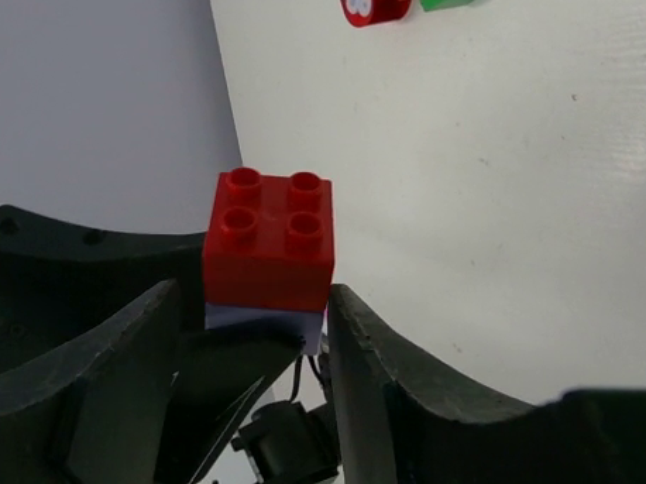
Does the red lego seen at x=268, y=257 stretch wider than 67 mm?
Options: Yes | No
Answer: No
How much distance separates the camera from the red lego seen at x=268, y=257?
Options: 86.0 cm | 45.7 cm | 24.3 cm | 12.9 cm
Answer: 12.9 cm
